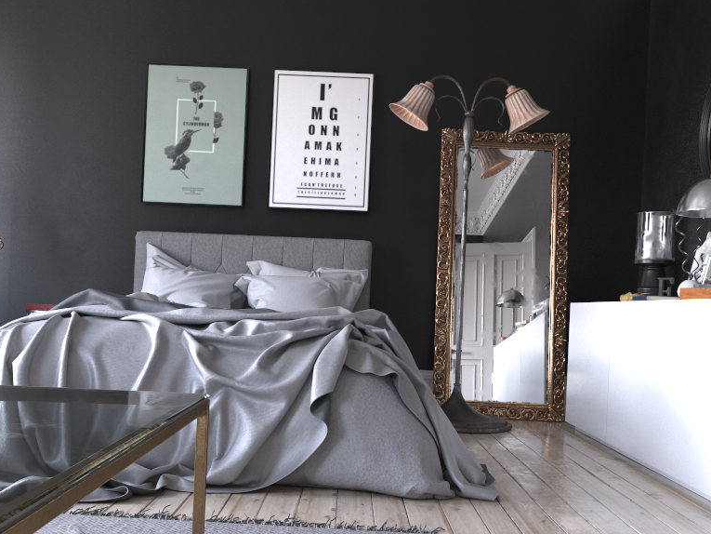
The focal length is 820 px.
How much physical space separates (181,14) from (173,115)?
2.62ft

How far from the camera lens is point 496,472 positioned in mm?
4024

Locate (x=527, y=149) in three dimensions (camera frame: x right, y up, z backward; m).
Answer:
(1.32, 0.90, -6.39)

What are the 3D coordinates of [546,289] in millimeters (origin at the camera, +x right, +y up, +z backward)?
(1443, -174, -6259)

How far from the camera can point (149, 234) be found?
246 inches

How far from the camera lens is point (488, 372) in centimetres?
617

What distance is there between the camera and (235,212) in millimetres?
6403

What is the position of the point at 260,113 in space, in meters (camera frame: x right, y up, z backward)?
(-0.73, 1.18, -6.45)

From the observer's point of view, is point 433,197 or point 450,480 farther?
point 433,197

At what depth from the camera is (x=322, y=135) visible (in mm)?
6389

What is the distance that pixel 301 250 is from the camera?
6228 millimetres

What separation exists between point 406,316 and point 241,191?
1.60m

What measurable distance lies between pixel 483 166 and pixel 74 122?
3.18 m

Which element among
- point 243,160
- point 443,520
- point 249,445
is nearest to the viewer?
point 443,520

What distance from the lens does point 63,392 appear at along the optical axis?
1740 millimetres

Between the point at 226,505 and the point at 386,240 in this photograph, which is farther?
the point at 386,240

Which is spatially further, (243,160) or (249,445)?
(243,160)

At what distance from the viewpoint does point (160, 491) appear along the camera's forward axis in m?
3.28

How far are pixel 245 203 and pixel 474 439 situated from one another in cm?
260

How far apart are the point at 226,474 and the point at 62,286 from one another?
357 centimetres

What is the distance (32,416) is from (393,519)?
190 centimetres

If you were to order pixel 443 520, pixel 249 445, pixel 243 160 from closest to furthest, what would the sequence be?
1. pixel 443 520
2. pixel 249 445
3. pixel 243 160

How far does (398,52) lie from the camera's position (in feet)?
21.2
